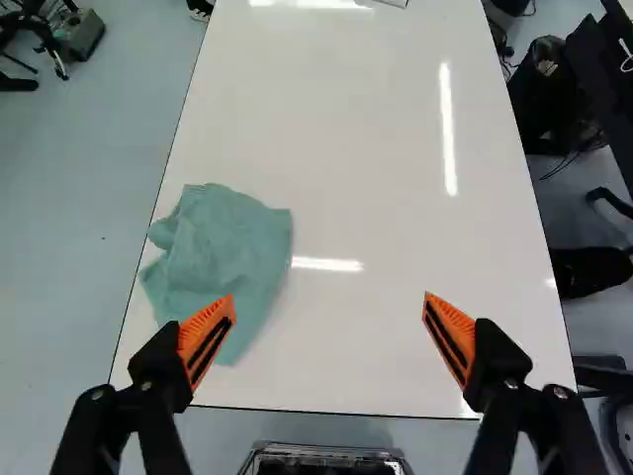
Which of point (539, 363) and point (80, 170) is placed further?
point (80, 170)

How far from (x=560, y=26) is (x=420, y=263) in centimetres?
258.2

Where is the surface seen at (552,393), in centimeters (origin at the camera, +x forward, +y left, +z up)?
(9.9, -9.8, -6.4)

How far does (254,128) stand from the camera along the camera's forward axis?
0.41 metres

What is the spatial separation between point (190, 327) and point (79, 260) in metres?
1.47

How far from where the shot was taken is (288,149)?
0.40 m

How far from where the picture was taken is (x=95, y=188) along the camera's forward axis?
3.972 ft

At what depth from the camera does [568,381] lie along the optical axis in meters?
0.29

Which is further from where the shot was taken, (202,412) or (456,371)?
(202,412)

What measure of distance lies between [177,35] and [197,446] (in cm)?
229.2

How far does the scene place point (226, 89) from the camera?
43.7cm

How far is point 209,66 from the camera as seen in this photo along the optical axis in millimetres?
455

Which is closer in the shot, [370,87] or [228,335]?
[228,335]

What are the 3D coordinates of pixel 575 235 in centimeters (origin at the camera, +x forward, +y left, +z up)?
(117.7, -127.2, 6.0)

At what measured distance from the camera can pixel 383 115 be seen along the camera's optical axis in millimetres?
417

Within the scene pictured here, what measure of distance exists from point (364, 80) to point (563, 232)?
1.38 meters

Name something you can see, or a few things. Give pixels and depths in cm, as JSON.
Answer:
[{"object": "towel", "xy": [220, 262], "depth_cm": 28.8}]

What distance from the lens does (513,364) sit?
11.0 cm
